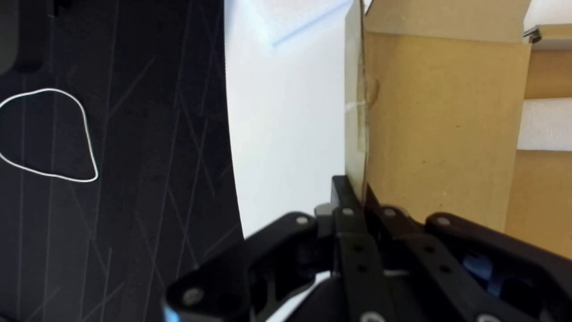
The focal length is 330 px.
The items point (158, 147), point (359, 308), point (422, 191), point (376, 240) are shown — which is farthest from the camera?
point (158, 147)

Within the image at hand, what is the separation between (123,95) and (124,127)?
0.377 feet

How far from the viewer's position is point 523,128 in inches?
8.47

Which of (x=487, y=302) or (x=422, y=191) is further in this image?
(x=422, y=191)

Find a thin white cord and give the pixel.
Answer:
[90,145]

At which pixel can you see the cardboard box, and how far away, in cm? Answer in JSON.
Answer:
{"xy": [438, 125], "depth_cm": 19.1}

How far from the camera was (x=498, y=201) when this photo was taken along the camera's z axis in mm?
197

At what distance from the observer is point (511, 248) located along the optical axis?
0.341 feet

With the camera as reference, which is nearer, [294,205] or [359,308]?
[359,308]

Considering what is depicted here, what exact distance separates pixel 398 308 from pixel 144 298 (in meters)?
1.50

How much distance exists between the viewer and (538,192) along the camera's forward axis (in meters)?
0.21

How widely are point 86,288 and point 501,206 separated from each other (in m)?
1.65

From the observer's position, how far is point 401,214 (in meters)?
0.13

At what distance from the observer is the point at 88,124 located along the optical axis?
1.22 meters

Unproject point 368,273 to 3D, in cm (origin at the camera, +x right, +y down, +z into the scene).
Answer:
(2.1, 2.9, 8.7)

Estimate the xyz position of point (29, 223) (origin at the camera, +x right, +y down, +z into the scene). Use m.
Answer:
(-1.097, 0.259, 1.388)

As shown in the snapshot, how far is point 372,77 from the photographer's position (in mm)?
186

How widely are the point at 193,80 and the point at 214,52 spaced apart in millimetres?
119

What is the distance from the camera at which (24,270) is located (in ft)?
4.80
